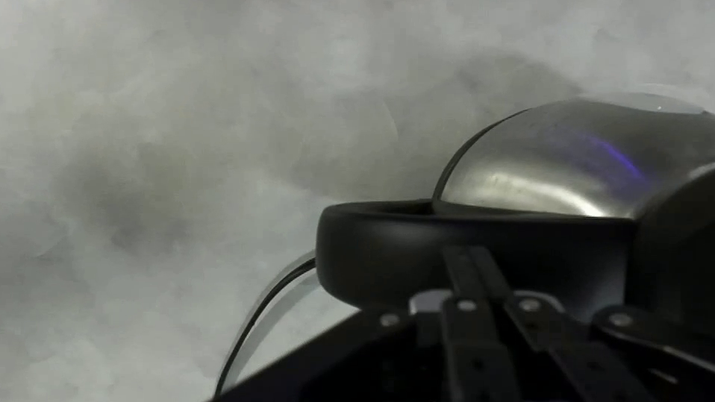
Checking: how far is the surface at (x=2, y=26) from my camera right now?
The image puts the surface at (x=2, y=26) at a depth of 15.7 in.
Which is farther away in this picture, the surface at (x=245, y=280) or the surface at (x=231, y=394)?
In this photo, of the surface at (x=245, y=280) and the surface at (x=231, y=394), the more distant one is the surface at (x=245, y=280).
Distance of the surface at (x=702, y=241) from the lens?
The distance from the camera to the surface at (x=702, y=241) is 6.4 in.
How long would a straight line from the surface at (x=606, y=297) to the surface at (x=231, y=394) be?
Straight-line distance, the surface at (x=606, y=297) to the surface at (x=231, y=394): 4.8 in.
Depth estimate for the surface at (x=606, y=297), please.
From the look of it, the surface at (x=606, y=297) is 6.6 in from the camera.
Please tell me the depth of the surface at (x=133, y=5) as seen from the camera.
Seen from the camera, the surface at (x=133, y=5) lies at a depth of 15.5 in.
